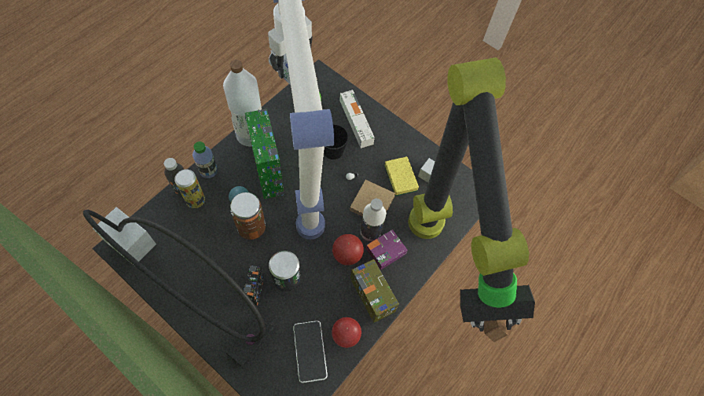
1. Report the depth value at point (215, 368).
1.3 m
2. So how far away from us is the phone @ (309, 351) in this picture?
1.3 m
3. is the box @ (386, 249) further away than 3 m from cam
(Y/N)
N
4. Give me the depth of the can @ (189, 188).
1.4 m
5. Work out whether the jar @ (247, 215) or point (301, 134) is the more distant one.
The jar @ (247, 215)
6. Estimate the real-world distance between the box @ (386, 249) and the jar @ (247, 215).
0.4 m
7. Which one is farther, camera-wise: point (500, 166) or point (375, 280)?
Point (375, 280)
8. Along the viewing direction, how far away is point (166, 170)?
1.4 m
